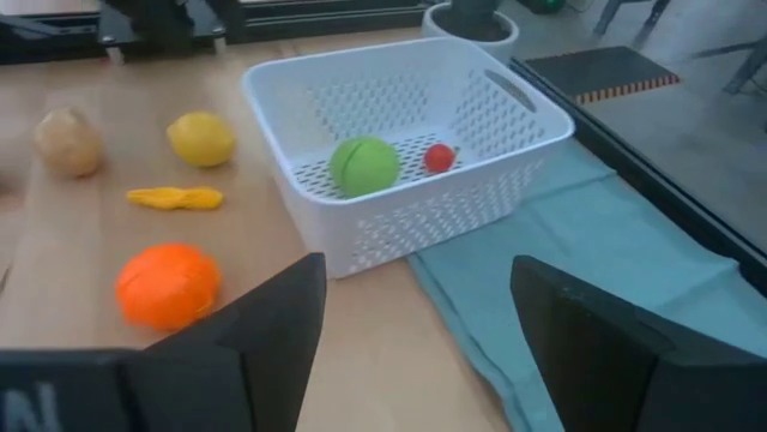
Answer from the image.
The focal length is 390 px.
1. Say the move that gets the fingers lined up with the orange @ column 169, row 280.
Left by 0.128 m and down by 0.054 m
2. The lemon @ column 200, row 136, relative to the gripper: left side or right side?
Left
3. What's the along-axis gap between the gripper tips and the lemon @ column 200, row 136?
Approximately 0.205 m
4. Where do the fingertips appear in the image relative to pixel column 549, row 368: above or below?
Above
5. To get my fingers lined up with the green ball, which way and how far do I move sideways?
Left by 0.025 m
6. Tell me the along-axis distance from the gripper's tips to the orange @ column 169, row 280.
Approximately 0.090 m
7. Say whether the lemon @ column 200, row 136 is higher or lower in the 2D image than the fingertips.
Higher
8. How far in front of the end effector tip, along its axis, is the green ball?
Approximately 0.185 m
